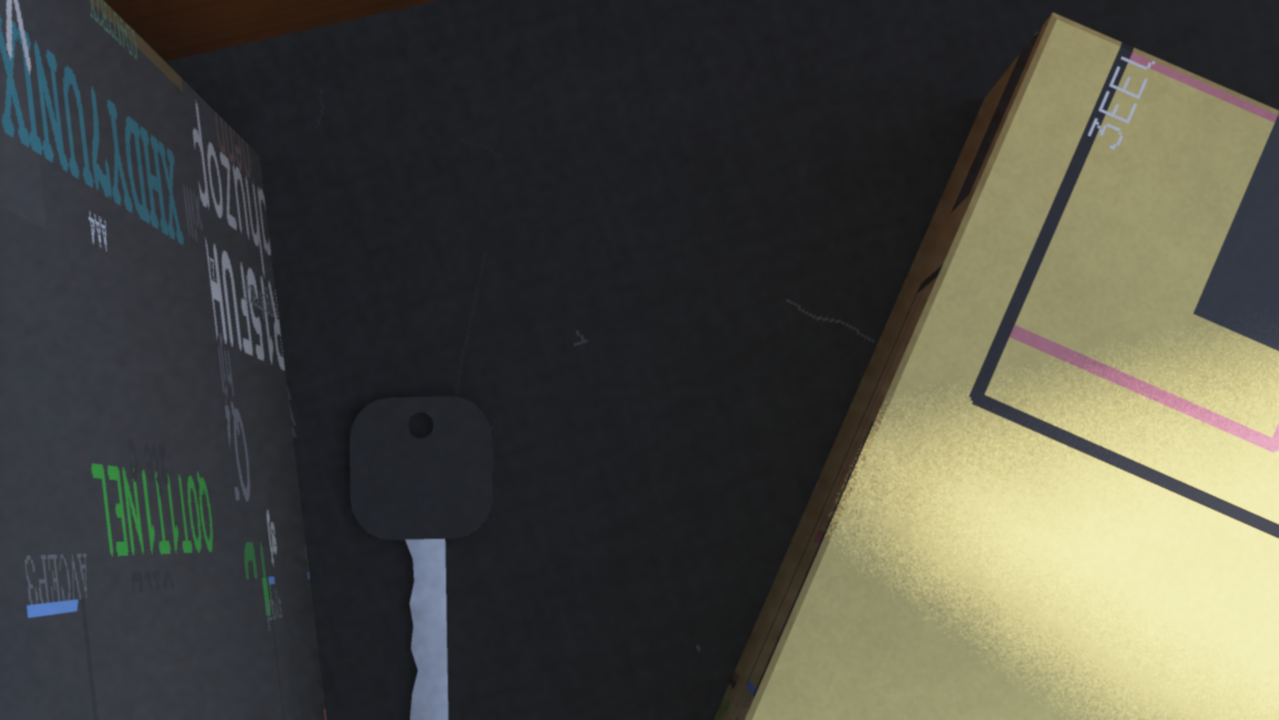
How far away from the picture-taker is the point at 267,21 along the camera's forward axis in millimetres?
383

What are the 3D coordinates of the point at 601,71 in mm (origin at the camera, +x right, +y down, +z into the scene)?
(-6, -45, 394)

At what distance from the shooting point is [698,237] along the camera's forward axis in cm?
39.2

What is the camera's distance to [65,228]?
0.243 metres

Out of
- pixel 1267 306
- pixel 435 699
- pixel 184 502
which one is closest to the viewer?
pixel 184 502

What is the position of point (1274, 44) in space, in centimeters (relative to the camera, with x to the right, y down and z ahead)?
(10.0, -5.0, 39.4)

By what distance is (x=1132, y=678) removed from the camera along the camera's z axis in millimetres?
322

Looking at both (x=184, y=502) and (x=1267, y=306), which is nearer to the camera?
(x=184, y=502)

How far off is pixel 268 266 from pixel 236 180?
2.5 centimetres

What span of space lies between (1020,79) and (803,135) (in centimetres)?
6.5

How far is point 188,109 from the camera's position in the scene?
0.328m

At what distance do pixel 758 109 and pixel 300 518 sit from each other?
0.315 ft

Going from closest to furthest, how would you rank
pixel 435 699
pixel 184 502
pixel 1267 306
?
pixel 184 502 → pixel 1267 306 → pixel 435 699

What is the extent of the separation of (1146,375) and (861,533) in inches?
1.67

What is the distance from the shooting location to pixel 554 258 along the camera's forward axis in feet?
1.286

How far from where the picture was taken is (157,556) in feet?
0.878

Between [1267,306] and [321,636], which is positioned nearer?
[1267,306]

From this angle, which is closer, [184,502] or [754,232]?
[184,502]

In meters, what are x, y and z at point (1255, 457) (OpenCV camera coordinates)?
(0.080, 0.013, 0.324)

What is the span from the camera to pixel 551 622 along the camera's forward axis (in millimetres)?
388

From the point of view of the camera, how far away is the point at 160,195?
29.8cm

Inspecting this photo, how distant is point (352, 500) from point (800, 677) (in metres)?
0.094
